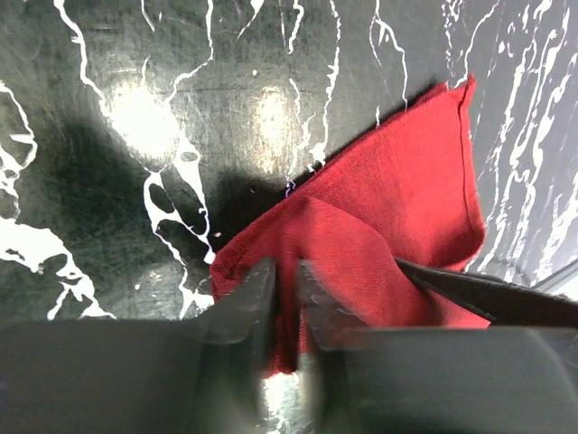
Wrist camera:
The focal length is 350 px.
how far left or right do the fingers have to go to be in line with the red cloth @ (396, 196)
Use inches.
Answer: 2.6in right
What's the distance to the red cloth from the camera position in inches?
Answer: 8.4in
